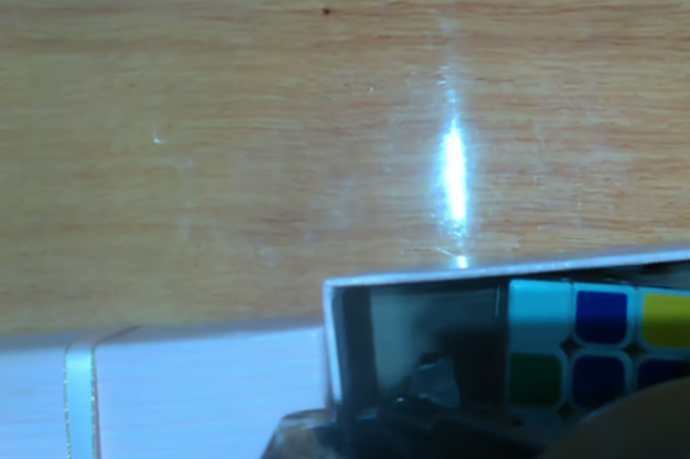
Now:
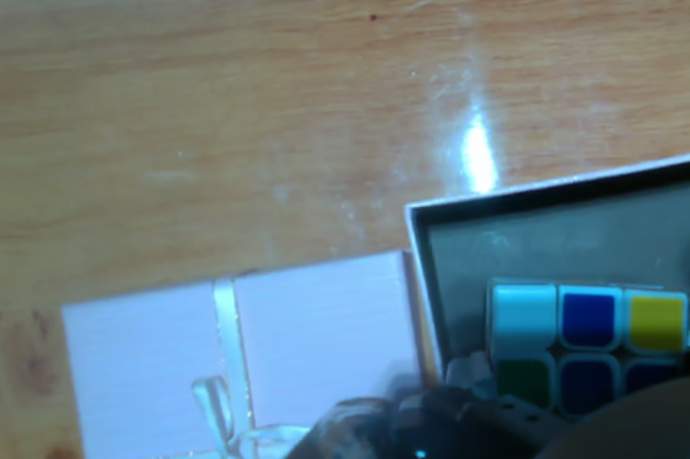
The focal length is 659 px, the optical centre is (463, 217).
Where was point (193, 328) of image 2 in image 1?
[35, 407]
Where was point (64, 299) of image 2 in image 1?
out of view
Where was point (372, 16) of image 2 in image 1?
[326, 10]
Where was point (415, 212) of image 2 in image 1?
[337, 290]
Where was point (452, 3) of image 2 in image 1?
[430, 4]
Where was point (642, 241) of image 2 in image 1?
hidden
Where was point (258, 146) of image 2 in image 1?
[161, 164]
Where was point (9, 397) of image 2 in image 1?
out of view
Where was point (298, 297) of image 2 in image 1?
[180, 378]
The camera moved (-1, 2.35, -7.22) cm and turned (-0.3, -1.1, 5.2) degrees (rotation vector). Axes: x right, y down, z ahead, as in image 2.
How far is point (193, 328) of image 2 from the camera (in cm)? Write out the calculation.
Same point in image 1: (35, 407)
Lens distortion: small
Without the rotation = (35, 407) rotated by (0.3, 1.1, -5.2) degrees = (72, 438)
Disparity in x = 72 - 193 = -121 px
Pixels from centre = 72 - 463 = -391 px
Depth = (focal length × move right - pixels from centre × move ahead) / disparity = (659 × (-1) - (-391) × (-7.22)) / (-121) = (-659 - 2823.02) / (-121) = -3482.02 / (-121) = 28.8 cm
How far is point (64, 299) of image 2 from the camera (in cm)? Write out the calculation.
Same point in image 1: out of view, so can't triangulate
Depth ≈ 32.1 cm
